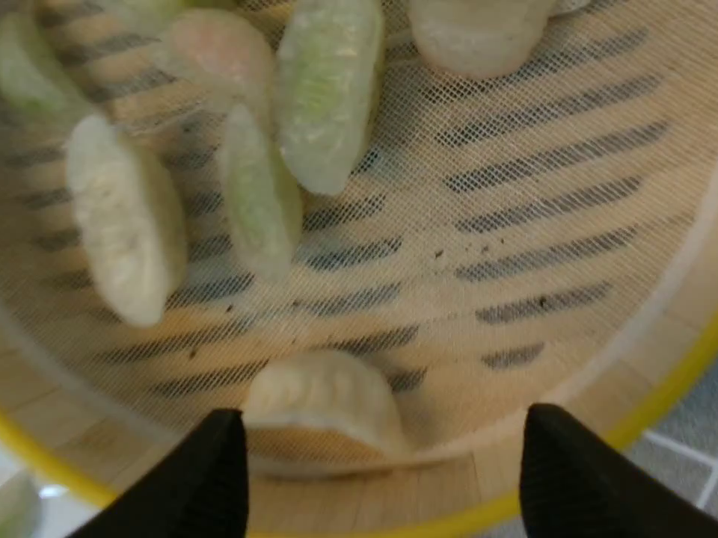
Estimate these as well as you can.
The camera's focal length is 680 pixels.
What depth does the camera see the spot at (617, 38) at? Report lengths in cm. A rough figure will do. Leave out the unit.
20
Find the depth of the spot at (182, 184). Report lengths in cm. A rough figure will do. Leave out the unit.
23
What depth would a depth sensor at the camera report for the spot at (587, 294)? Report lengths in cm. A rough figure will do. Leave out the unit.
22
What's the distance to the spot at (329, 310) from the camera position? Report lengths in cm. A rough figure will do. Leave out the unit.
22
